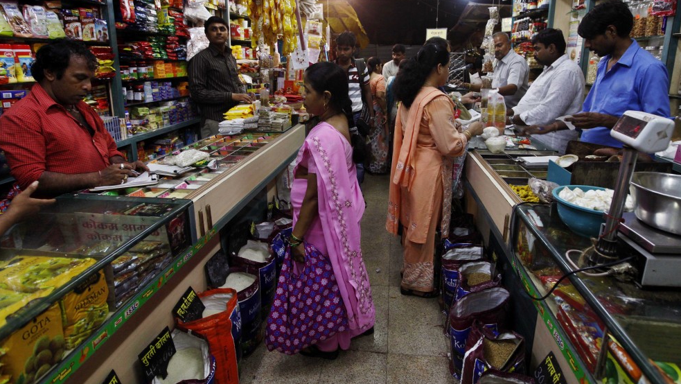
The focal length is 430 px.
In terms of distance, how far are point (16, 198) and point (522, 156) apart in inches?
101

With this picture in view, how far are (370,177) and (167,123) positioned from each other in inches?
114

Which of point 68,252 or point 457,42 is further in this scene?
point 457,42

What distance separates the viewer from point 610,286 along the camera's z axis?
112cm

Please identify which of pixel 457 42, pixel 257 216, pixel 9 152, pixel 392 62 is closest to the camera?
pixel 9 152

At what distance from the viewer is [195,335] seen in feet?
6.64

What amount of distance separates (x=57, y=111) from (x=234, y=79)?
2.43 meters

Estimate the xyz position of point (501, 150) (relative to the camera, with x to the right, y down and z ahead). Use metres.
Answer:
(1.08, -0.28, 2.82)

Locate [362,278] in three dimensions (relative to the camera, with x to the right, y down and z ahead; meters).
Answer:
(0.13, 0.49, 2.43)

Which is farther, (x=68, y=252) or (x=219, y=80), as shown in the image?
(x=219, y=80)

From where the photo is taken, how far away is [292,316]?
7.52 ft

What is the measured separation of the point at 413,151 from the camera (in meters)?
2.78

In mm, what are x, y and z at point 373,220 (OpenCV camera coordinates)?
(369, 306, 4698)

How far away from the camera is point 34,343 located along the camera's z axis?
1158 millimetres

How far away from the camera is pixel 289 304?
2284 millimetres

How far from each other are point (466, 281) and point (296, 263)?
1.14 metres

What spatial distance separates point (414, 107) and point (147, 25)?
316 centimetres

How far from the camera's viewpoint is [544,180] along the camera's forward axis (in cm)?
198

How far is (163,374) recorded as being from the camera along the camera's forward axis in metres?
1.93

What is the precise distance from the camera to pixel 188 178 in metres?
2.32

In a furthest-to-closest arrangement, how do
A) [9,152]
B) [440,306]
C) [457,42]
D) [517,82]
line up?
[457,42]
[517,82]
[440,306]
[9,152]

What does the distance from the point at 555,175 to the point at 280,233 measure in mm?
1902
